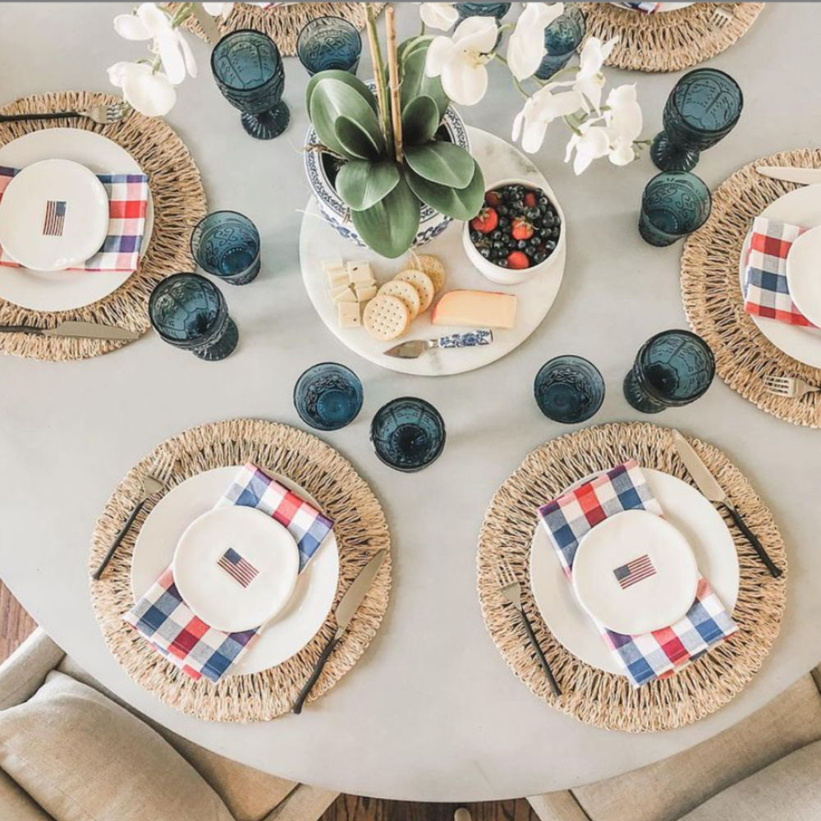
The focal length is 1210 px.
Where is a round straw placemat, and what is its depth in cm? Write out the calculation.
Pixel: (578, 674)
Opposite edges: (521, 465), (726, 701)
Apparent size = sqrt((726 - 521)^2 + (701 - 465)^2) = 313 px
True size ≈ 39.8 cm
Distance = focal length * true size / apparent size = 1210 * 39.8 / 313 = 153.9 cm
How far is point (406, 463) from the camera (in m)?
1.573
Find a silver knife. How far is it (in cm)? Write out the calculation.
Pixel: (343, 621)
Opposite edges: (294, 713), (381, 550)
Apparent size = sqrt((381 - 294)^2 + (713 - 550)^2) = 185 px
True size ≈ 23.4 cm
Distance = focal length * true size / apparent size = 1210 * 23.4 / 185 = 153.0 cm
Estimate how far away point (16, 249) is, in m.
1.601
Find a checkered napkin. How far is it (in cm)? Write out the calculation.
Pixel: (644, 645)
Opposite edges: (581, 484), (688, 663)
Apparent size = sqrt((688 - 581)^2 + (663 - 484)^2) = 209 px
True size ≈ 26.0 cm
Distance = focal length * true size / apparent size = 1210 * 26.0 / 209 = 150.5 cm
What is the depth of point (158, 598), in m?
1.517
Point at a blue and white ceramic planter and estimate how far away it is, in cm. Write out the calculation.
Pixel: (342, 210)
Opposite edges: (316, 199), (469, 149)
Apparent size = sqrt((469 - 316)^2 + (199 - 149)^2) = 161 px
True size ≈ 19.5 cm
Distance = focal length * true size / apparent size = 1210 * 19.5 / 161 = 146.6 cm
